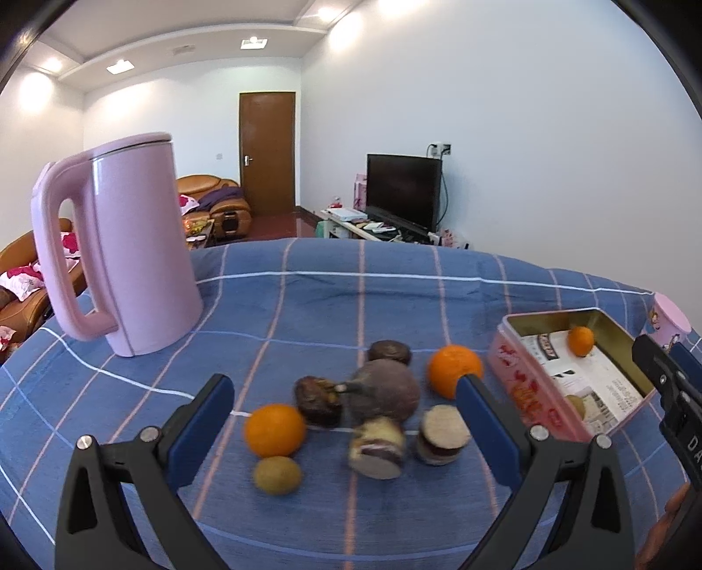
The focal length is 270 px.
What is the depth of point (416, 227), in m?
1.569
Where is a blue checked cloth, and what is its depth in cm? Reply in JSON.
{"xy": [291, 309], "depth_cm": 29.0}
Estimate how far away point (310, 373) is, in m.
0.219
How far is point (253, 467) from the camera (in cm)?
14.1
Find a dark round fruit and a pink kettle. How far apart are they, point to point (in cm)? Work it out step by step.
Dark round fruit: at (384, 349), depth ≈ 22.0 cm
Pink kettle: at (152, 301), depth ≈ 21.7 cm
Gap across the image ≈ 22.5 cm
Depth gap = 22.0 - 21.7 = 0.3 cm
Total distance = √(gap across the image² + depth gap²) = √(22.5² + 0.3²) = 22.5 cm
